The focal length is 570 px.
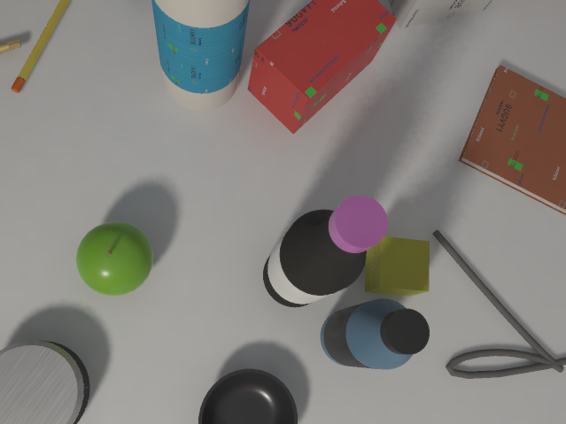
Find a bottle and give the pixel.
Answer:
(324, 251)

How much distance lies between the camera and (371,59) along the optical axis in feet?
1.934

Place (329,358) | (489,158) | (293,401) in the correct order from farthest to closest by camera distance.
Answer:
(489,158) > (329,358) > (293,401)

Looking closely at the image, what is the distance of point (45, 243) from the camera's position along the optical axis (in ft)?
1.671

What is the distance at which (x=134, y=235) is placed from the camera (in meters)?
0.473

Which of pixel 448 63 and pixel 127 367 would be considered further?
pixel 448 63

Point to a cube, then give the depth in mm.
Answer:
[398,266], 503 mm

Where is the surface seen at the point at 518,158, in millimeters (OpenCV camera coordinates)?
(244, -56, 586)

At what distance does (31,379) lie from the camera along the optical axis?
449 mm

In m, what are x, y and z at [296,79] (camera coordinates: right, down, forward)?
(0.012, -0.116, 0.493)

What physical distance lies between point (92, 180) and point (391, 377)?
334mm

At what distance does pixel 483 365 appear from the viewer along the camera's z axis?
54.0 cm

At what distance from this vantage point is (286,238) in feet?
1.307

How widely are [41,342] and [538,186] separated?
49.3 centimetres

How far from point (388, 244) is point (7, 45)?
15.79 inches

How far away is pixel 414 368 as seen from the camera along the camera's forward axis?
20.86 inches

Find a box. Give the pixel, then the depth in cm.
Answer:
[316,57], 50.1 cm

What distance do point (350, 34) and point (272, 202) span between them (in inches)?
6.73

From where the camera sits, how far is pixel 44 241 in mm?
510

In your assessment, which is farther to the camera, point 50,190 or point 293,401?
point 50,190
